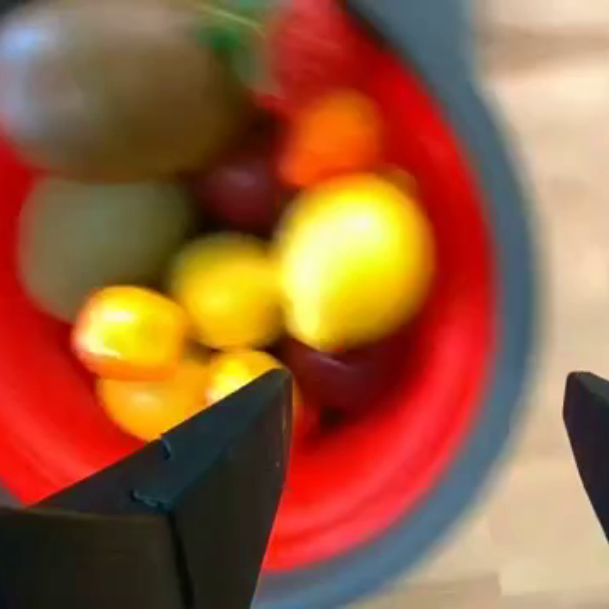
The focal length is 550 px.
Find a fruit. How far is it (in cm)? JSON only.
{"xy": [352, 235], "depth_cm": 15.2}
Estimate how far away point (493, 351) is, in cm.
15.4
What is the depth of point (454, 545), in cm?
24.6
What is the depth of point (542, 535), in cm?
24.3
